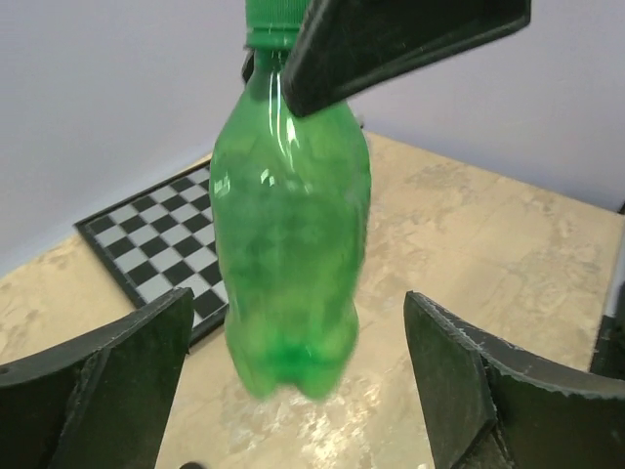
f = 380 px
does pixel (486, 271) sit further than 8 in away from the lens yes
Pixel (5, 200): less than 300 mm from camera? no
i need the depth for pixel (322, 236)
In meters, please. It's roughly 0.127 m from the lens.
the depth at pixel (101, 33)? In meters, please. Its depth is about 0.560 m.
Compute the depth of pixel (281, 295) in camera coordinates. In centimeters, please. About 13.5 cm from the camera.
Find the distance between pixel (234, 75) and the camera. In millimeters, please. Roughly 786 mm from the viewpoint.
